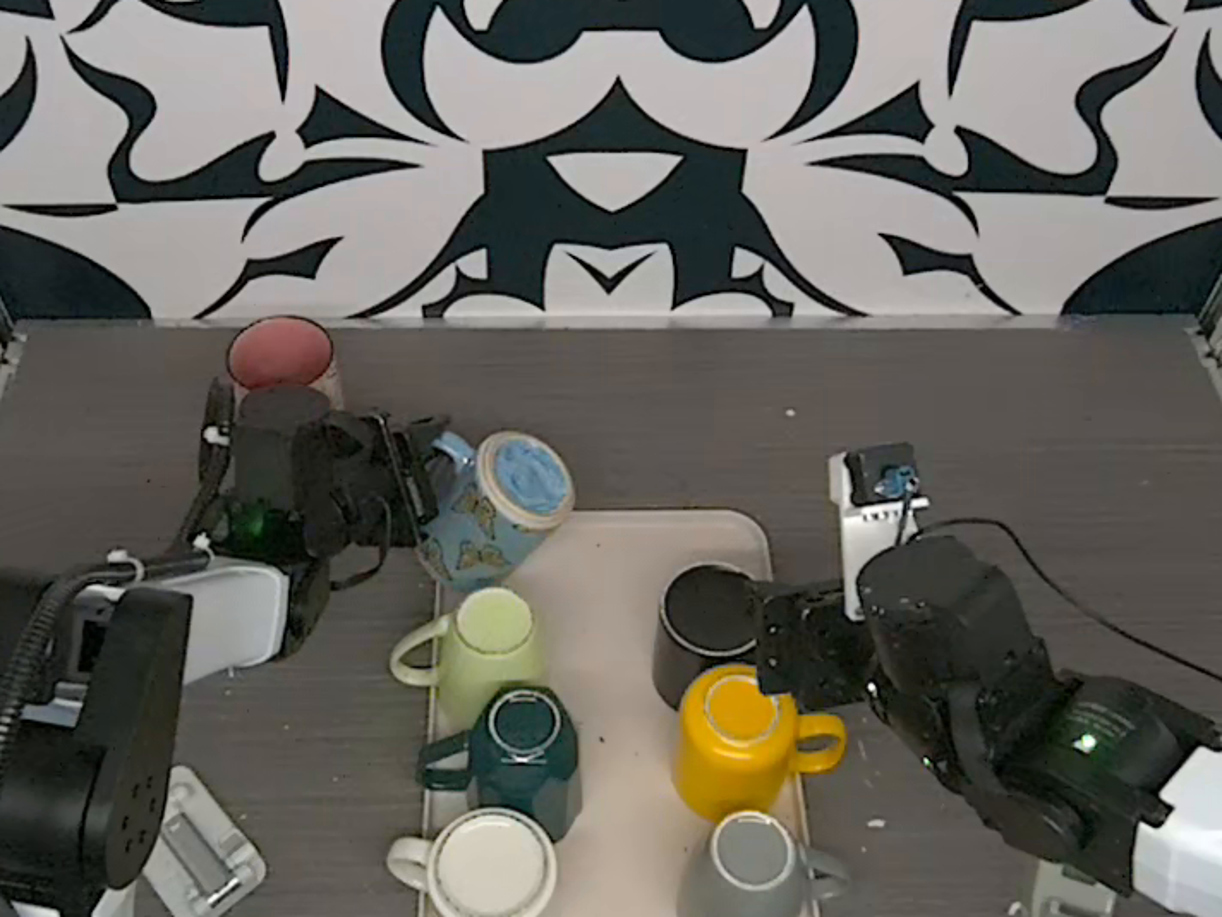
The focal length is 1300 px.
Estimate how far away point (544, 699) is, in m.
0.858
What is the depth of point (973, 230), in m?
1.211
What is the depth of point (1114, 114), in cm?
111.0
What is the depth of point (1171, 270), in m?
1.229
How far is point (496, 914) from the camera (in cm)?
80.1
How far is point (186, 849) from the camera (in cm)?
89.4
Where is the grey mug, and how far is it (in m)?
(742, 892), 0.791 m
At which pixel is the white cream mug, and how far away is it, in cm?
(486, 878), 81.5 cm
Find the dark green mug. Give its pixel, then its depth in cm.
(522, 751), 83.7 cm
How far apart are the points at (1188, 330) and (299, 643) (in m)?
0.930
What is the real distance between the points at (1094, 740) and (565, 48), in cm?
71.3
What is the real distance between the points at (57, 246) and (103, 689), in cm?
77.2
